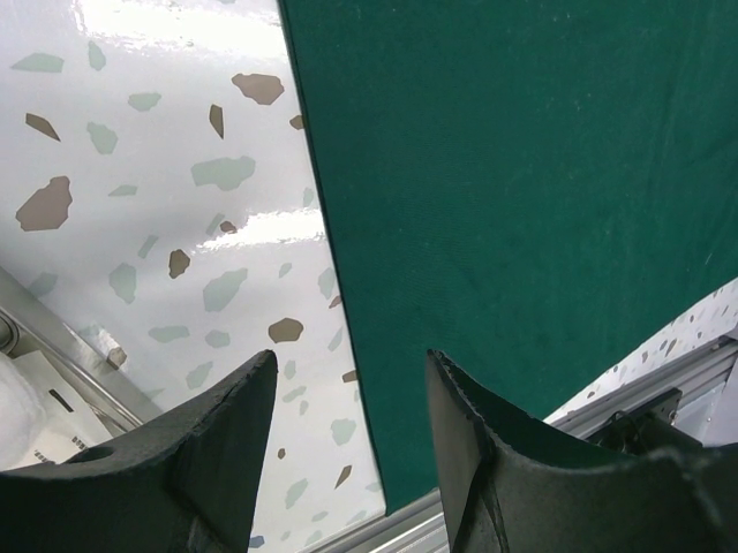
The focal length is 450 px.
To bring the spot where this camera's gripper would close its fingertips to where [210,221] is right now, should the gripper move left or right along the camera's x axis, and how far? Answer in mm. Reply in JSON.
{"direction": "left", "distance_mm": 61}

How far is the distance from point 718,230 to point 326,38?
498mm

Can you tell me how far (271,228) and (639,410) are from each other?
539 mm

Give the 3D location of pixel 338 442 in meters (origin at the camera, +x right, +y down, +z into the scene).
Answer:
(-0.024, 0.101, 0.278)

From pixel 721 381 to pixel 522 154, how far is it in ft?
2.233

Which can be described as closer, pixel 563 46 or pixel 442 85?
pixel 442 85

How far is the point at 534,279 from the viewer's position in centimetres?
32.8

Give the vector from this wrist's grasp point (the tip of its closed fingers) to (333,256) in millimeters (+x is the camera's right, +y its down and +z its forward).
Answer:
(-13, -36, 79)

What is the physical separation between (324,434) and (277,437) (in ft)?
0.104

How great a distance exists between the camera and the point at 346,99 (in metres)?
0.200

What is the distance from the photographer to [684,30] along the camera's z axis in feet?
1.055

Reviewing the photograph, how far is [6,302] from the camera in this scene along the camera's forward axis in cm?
15.4

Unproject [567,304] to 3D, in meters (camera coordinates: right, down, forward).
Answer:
(0.157, 0.020, 0.367)

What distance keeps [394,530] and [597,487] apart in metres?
0.356

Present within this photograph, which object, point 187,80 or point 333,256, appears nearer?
point 187,80

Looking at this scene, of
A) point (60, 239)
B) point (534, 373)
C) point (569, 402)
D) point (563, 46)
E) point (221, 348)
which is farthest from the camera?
point (569, 402)

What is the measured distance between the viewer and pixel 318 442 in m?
0.269

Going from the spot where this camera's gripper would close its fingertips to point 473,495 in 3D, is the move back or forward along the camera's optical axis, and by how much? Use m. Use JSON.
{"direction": "back", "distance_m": 0.065}

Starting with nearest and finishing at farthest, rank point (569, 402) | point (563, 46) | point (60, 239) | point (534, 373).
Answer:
point (60, 239)
point (563, 46)
point (534, 373)
point (569, 402)

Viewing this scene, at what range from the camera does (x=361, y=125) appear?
0.209 meters

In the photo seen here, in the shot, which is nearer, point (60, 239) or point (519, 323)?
point (60, 239)

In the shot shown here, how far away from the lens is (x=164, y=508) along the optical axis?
0.065m

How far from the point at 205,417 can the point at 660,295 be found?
49.6 cm

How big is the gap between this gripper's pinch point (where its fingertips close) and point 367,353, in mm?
116

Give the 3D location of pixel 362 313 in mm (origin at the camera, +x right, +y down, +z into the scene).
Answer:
(-8, 19, 250)

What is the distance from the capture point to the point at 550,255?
1.079 feet

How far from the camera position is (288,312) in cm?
22.5
